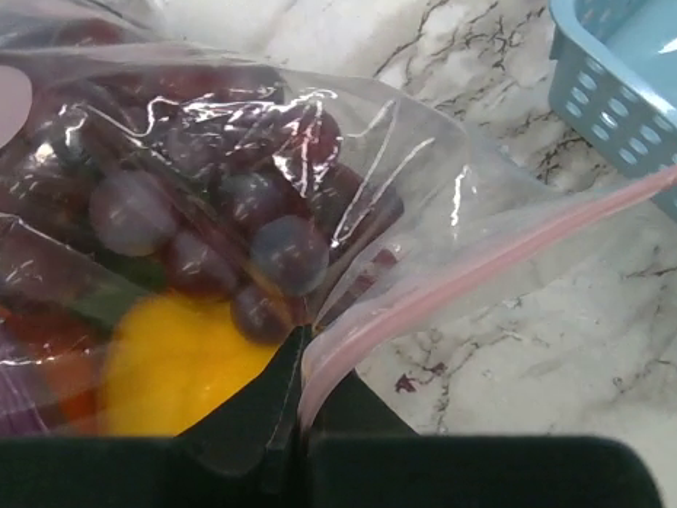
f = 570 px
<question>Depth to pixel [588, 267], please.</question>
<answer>25.2 cm</answer>
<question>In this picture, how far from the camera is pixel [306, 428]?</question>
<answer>8.4 cm</answer>
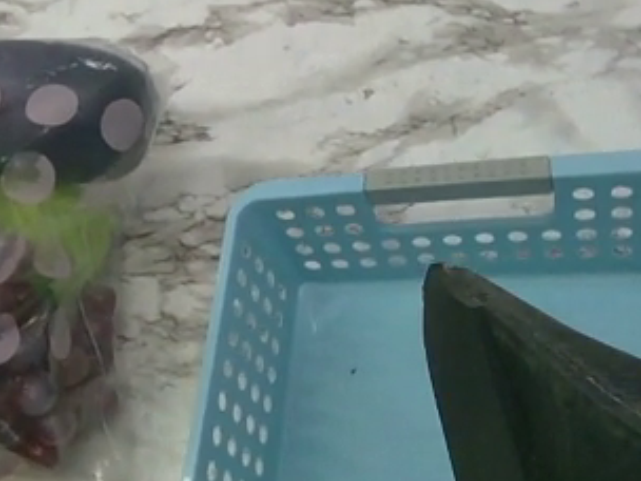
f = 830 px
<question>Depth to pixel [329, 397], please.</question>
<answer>42.1 cm</answer>
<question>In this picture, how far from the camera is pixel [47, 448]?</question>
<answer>39.4 cm</answer>
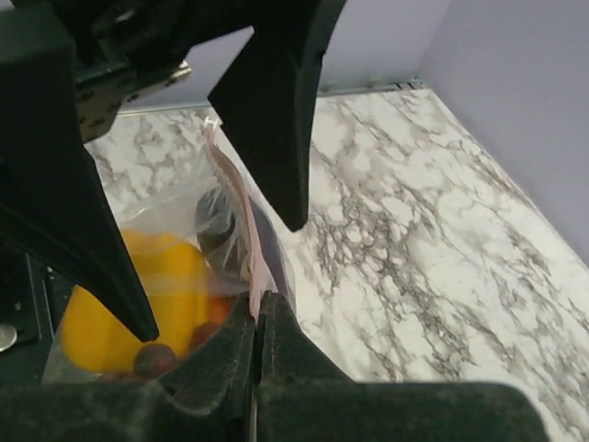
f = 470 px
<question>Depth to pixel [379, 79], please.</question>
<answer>95.6 cm</answer>
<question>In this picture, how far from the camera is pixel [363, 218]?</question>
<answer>67.8 cm</answer>
